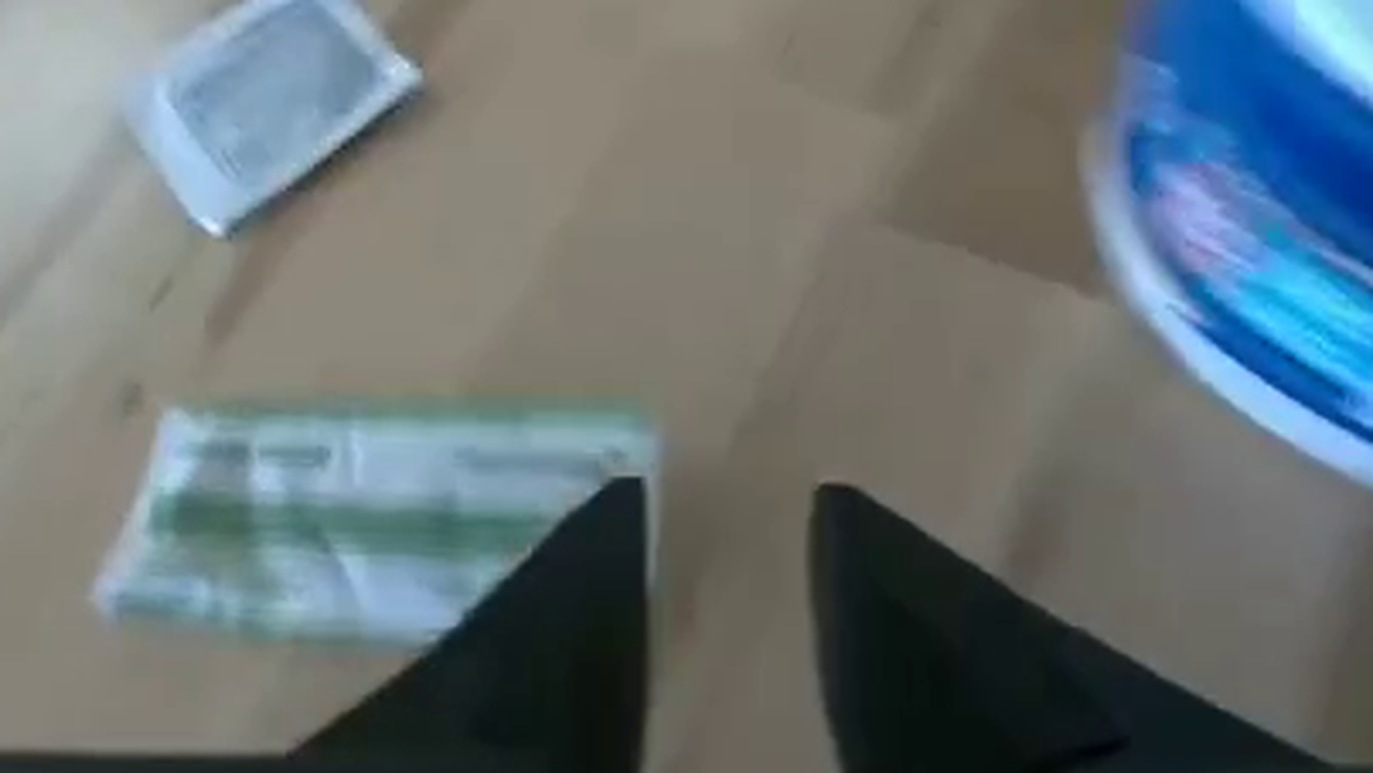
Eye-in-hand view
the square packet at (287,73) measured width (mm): 55
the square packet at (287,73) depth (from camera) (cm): 23.4
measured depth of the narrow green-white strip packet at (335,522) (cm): 19.1
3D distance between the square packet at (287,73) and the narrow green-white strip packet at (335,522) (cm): 10.1
